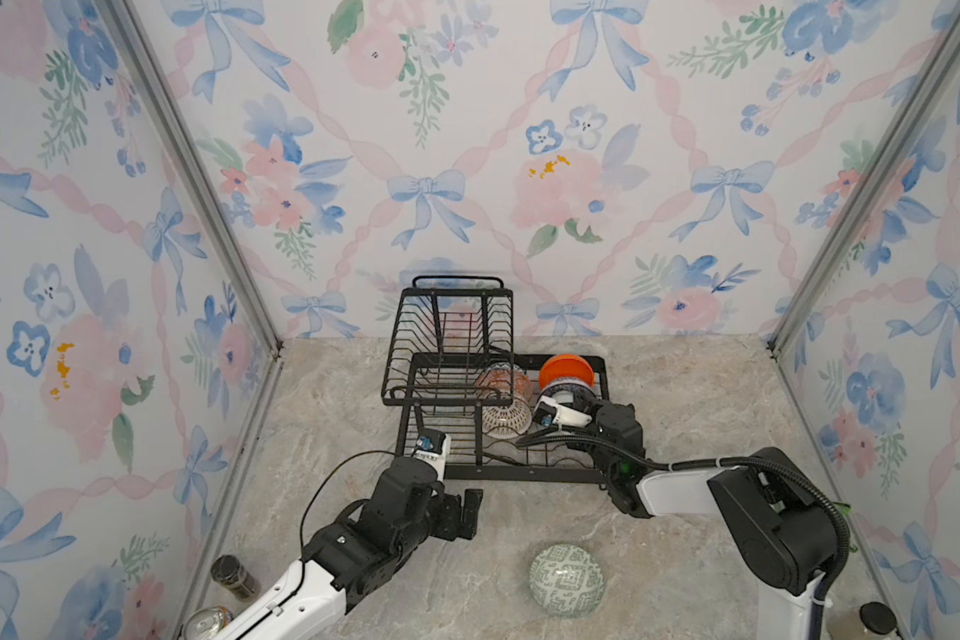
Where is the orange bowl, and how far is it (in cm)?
(562, 366), 107.3 cm
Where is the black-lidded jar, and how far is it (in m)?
(855, 628), 0.763 m
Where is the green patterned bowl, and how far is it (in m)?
(567, 581), 0.873 m
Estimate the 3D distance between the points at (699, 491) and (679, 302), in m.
0.669
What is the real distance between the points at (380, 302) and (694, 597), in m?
0.853
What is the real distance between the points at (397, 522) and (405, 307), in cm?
48.3
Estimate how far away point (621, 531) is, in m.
0.942
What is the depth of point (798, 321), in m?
1.182
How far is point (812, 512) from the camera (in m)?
0.547
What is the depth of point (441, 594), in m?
0.870
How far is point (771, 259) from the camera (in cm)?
109.9
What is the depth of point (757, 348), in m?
1.237
